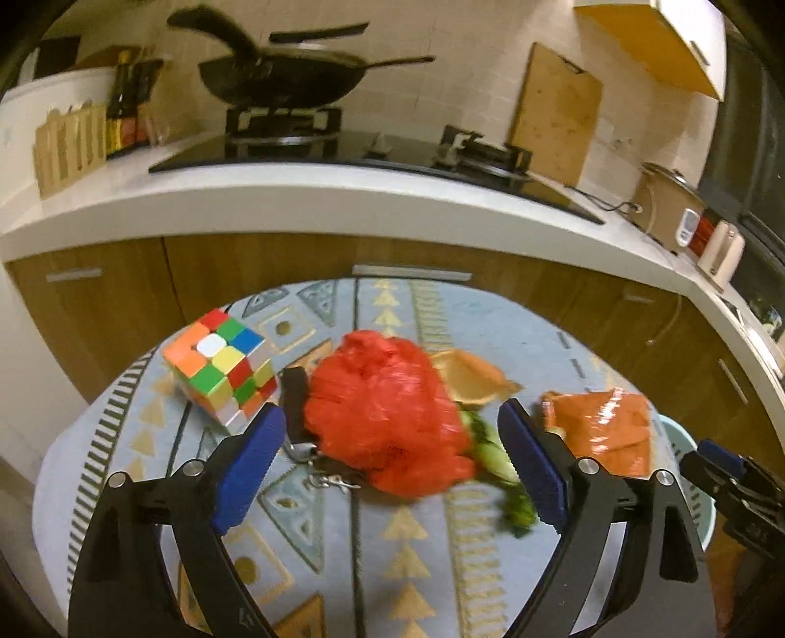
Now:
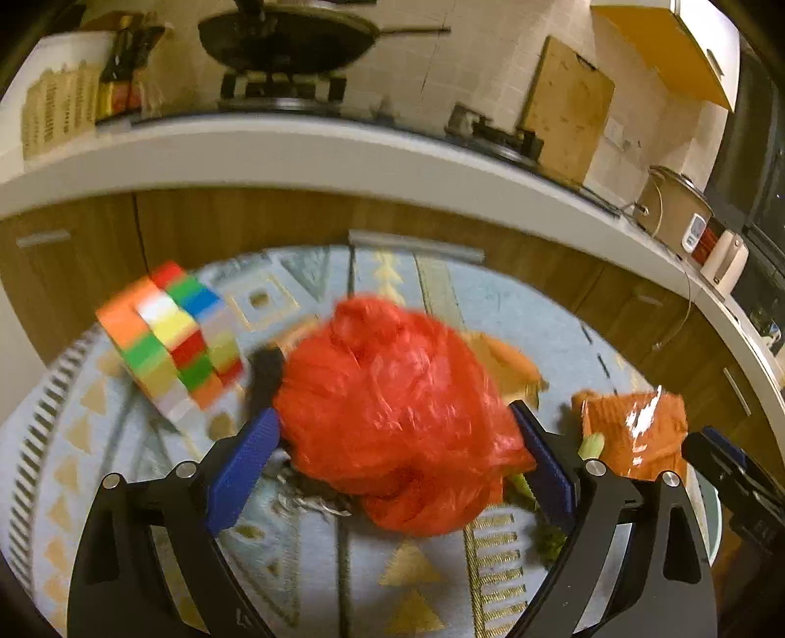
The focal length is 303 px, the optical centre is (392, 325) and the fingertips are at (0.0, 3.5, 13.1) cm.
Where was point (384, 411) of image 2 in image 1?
[377, 411]
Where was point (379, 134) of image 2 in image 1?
[373, 177]
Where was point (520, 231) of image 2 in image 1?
[502, 253]
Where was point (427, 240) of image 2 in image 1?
[420, 265]
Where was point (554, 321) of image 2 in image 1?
[532, 331]
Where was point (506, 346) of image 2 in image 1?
[477, 359]
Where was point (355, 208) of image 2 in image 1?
[358, 243]
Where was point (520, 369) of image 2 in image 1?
[489, 377]
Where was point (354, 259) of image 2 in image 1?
[358, 289]
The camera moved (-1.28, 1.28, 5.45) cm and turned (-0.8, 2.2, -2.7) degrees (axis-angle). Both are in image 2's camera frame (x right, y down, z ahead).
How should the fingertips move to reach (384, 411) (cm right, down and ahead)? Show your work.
Match in image 1: (377, 411)
Lens distortion: small
Without the rotation = (377, 411) rotated by (0.8, -2.2, 2.7) degrees = (361, 406)
Disparity in x = 361 - 384 = -23 px
Pixels from centre = 361 - 392 = -31 px
Depth = (focal length × move right - pixels from centre × move ahead) / disparity = (303 × (-1.28) - (-31) × 5.45) / (-23) = (-387.84 - (-168.95)) / (-23) = -218.89 / (-23) = 9.5 cm
Right of the camera = (x - centre x) × depth / focal length = (384 - 392) × 9.5 / 303 = -0.3 cm
Down from the camera = (y - centre y) × depth / focal length = (411 - 325) × 9.5 / 303 = 2.7 cm
From the fingertips = (right, down, depth) - fingertips = (-0.3, 2.7, 9.5) - (0.0, 3.5, 13.1) = (-0.3, -0.8, -3.6) cm
Between the fingers? maybe
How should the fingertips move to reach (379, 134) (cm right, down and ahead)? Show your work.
Match in image 1: (373, 177)
Lens distortion: too large to triangulate
Estimated depth ≈ 23.5 cm
Right of the camera ≈ -1.2 cm
Down from the camera ≈ -17.4 cm
From the fingertips = (right, down, depth) - fingertips = (-1.2, -17.4, 23.5) - (0.0, 3.5, 13.1) = (-1.2, -20.9, 10.4) cm
Between the fingers? no
